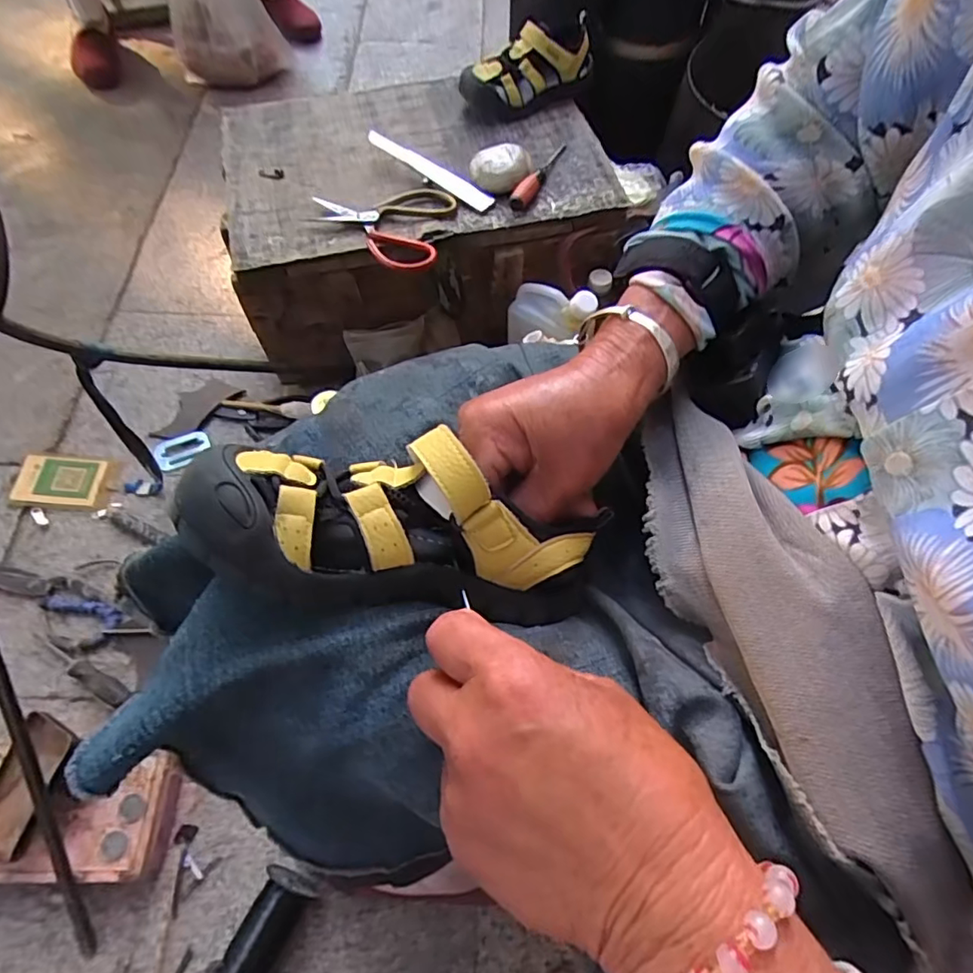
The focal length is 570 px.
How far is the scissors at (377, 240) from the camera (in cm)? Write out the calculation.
Edges: (317, 220), (457, 204)
Real size parallel to the image plane ~ 16.9 cm
Size in the image = sqrt((457 - 317)**2 + (220 - 204)**2) = 141 px
Depth = focal length * real size / size in the image = 570 * 16.9 / 141 = 68.3 cm
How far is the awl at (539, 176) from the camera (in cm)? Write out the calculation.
Edges: (563, 144), (514, 211)
Real size parallel to the image plane ~ 10.6 cm
Size in the image = sqrt((563 - 514)**2 + (211 - 144)**2) = 83 px
Depth = focal length * real size / size in the image = 570 * 10.6 / 83 = 72.8 cm
